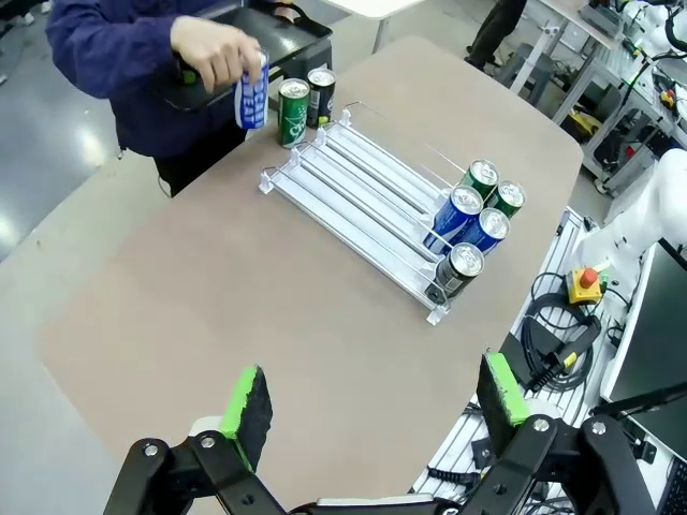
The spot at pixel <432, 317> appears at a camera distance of 60.8 centimetres.
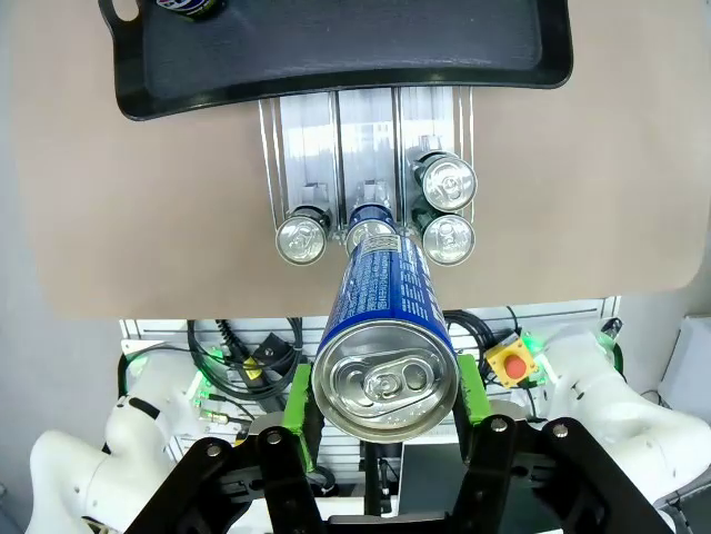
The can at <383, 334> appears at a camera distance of 13.9 centimetres.
